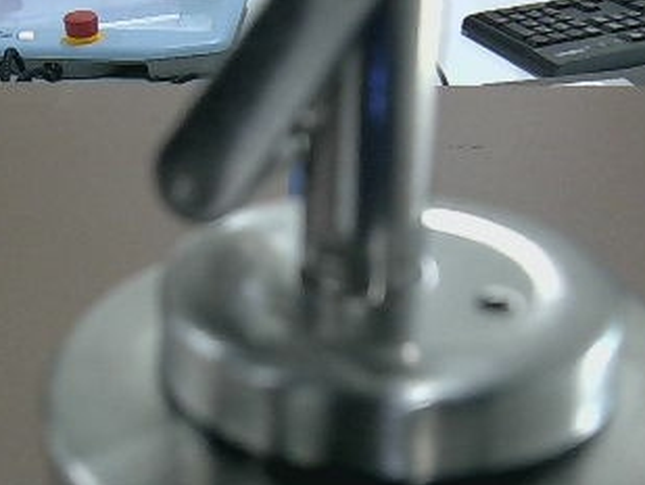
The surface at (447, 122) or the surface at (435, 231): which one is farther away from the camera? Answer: the surface at (447, 122)
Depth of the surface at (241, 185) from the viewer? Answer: 0.129 metres
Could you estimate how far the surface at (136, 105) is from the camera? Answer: 0.551 metres
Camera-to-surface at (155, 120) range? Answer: 0.534 metres
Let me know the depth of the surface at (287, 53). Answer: 0.122 metres
